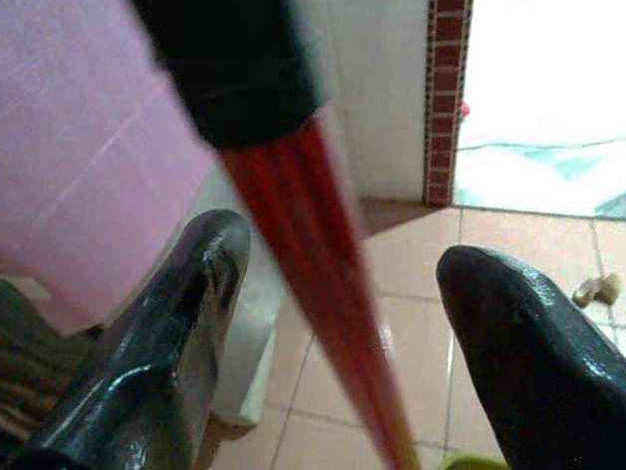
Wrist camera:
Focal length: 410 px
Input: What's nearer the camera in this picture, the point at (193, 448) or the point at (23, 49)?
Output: The point at (193, 448) is closer.
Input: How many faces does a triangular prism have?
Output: Five faces
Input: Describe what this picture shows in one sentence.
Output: Two shiny black gripper fingers frame a blurry red stick-like object with a dark upper end, above a light tiled floor with a pink surface on the left and a bright opening at the upper right.
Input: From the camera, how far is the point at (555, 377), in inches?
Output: Its depth is about 2.4 inches.
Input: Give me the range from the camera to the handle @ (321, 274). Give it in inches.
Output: Its depth is about 3.1 inches.
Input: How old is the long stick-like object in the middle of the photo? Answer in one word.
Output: Unknown
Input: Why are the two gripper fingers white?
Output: They aren't white; they're black.
